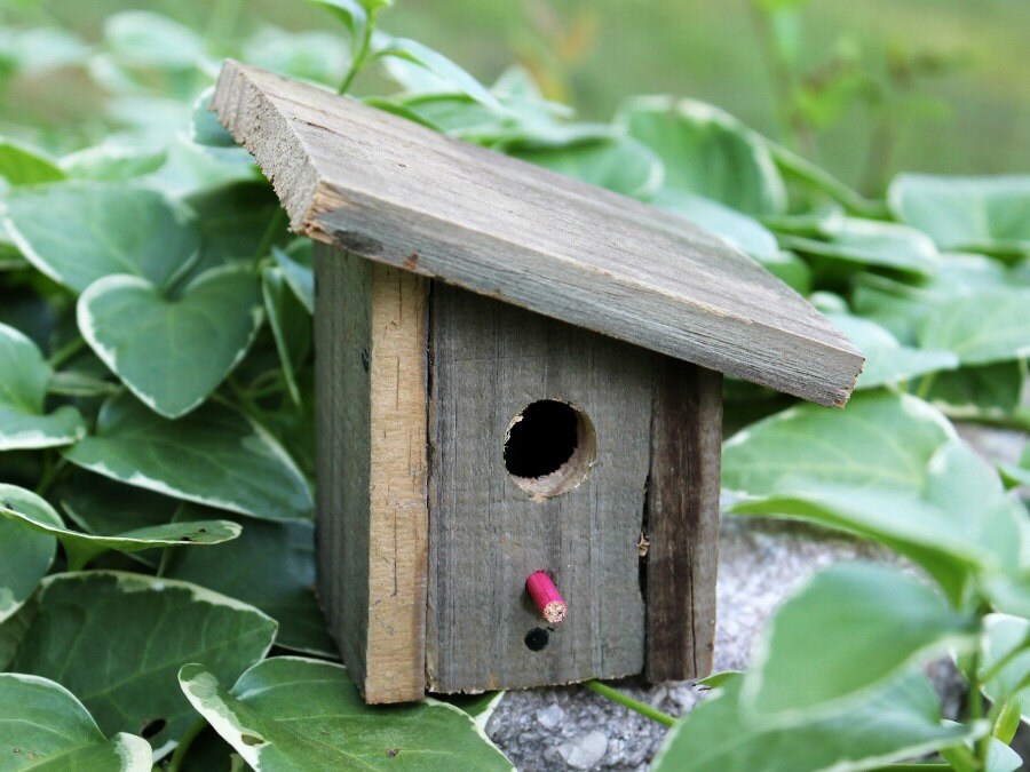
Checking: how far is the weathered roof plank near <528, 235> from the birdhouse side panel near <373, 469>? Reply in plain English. Straight-line distance, the weathered roof plank near <528, 235> to the birdhouse side panel near <373, 469>: 7.2 cm.
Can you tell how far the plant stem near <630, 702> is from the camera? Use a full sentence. The distance from the camera to the plant stem near <630, 702> is 47.5 cm.
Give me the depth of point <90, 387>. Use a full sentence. Point <90, 387> appears at a camera distance of 56.0 cm.
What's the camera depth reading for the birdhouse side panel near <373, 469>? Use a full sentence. The picture puts the birdhouse side panel near <373, 469> at a depth of 43.8 cm.
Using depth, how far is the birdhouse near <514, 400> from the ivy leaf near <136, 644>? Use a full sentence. The segment joining the birdhouse near <514, 400> and the ivy leaf near <136, 644> has a length of 13.2 cm.
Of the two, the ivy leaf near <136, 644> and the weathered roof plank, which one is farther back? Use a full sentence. Seen from the camera, of the ivy leaf near <136, 644> and the weathered roof plank the further one is the ivy leaf.
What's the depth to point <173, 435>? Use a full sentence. The scene depth at point <173, 435> is 53.6 cm.
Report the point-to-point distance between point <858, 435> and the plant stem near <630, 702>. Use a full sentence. Taking depth into account, point <858, 435> and the plant stem near <630, 702> are 14.0 cm apart.
